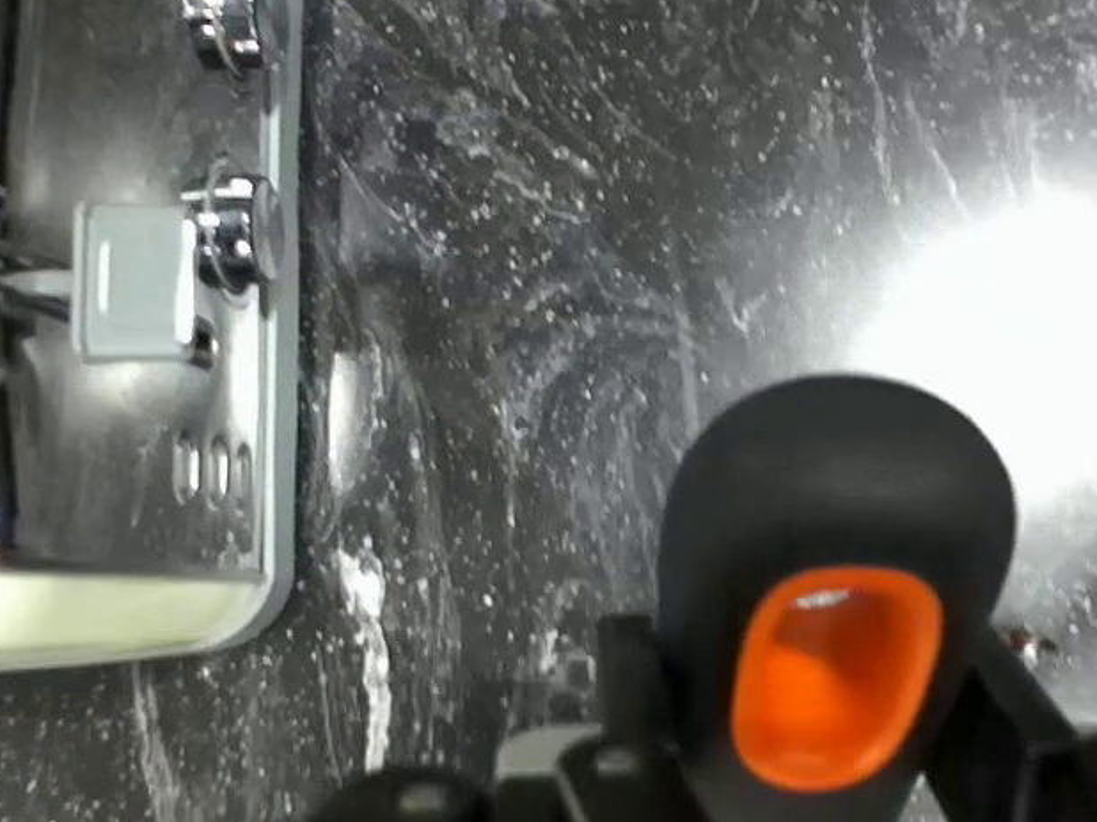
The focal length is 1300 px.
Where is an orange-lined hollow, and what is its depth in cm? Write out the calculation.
Position in the image: (845, 629)
Endpoints: (741, 658), (923, 697)
Span in the image = √((923 - 741)² + (697 - 658)²) = 186 px
Real span ≈ 2.2 cm
Depth = focal length · real span / span in the image = 1300 · 2.2 / 186 = 15.4 cm
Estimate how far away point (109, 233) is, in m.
0.247
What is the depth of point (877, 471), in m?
0.134
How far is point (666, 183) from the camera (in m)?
0.380
